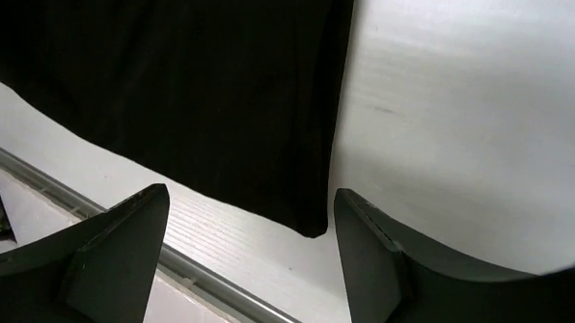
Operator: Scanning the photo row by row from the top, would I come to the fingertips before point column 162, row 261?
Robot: yes
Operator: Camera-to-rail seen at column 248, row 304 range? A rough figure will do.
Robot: 27 centimeters
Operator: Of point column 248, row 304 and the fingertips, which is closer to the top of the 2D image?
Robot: the fingertips
